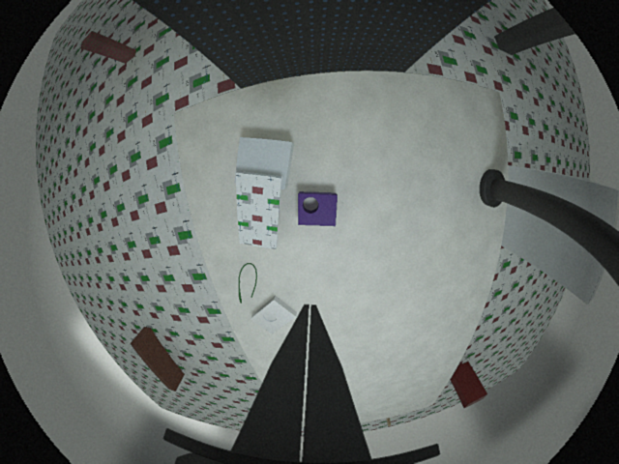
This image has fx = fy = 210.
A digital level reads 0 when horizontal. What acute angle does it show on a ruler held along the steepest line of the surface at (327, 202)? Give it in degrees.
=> 0
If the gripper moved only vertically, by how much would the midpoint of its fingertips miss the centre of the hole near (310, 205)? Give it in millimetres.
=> 12
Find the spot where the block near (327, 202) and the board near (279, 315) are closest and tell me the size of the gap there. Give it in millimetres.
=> 181
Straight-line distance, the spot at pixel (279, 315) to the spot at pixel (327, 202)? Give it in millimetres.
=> 277
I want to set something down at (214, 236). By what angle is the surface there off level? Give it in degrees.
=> 0
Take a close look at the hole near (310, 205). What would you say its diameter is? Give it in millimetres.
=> 28
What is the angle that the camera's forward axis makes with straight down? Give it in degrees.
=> 19
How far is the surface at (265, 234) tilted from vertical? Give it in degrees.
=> 73
